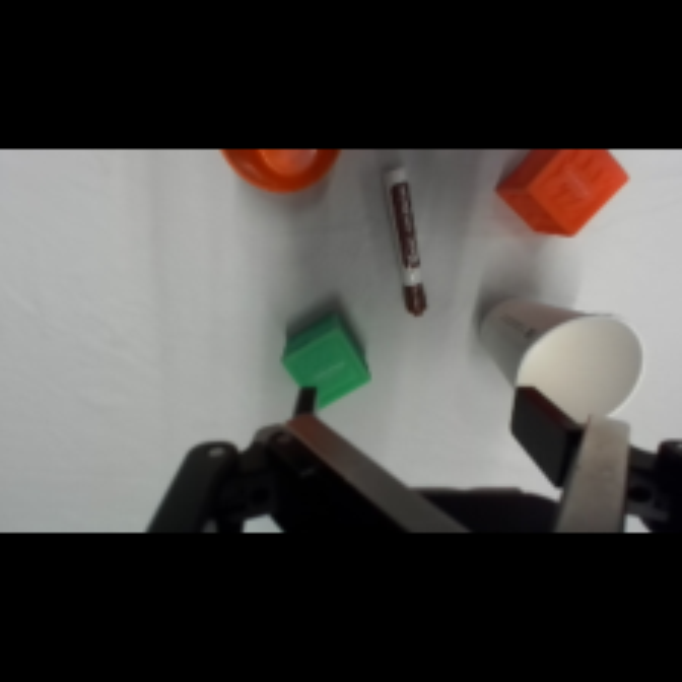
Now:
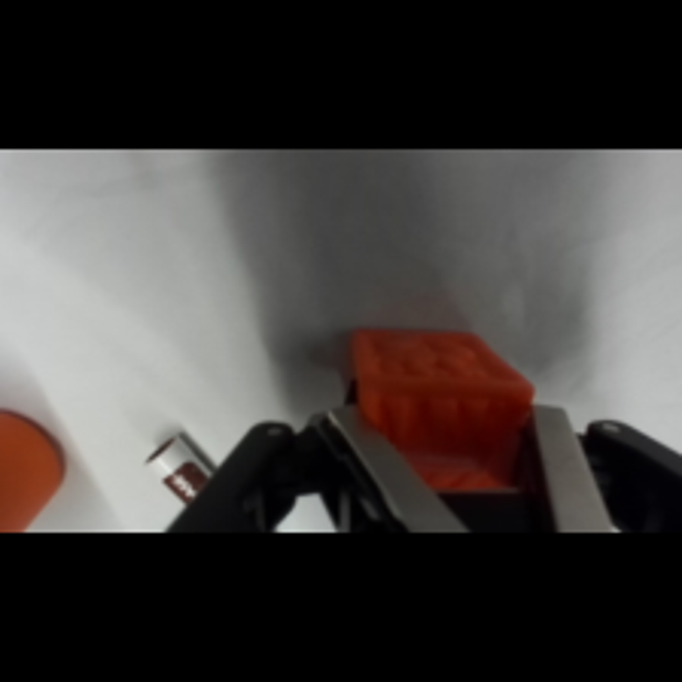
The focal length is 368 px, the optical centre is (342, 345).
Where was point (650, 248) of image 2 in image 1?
[657, 164]
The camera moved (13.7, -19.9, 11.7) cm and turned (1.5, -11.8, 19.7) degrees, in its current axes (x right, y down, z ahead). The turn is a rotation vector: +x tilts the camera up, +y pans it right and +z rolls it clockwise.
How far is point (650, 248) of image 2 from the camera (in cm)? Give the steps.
Match in image 1: (657, 164)
Lens distortion: small
Without the rotation = (657, 164) rotated by (-1.5, 11.8, -19.7) degrees = (705, 12)
Disparity in y = 12 - 248 = -236 px
Pixels from centre = 12 - 345 = -333 px
Depth = (focal length * move down - pixels from centre * move ahead) / disparity = (368 * (-19.9) - (-333) * 11.7) / (-236) = (-7323.2 - (-3896.1)) / (-236) = -3427.1 / (-236) = 14.5 cm
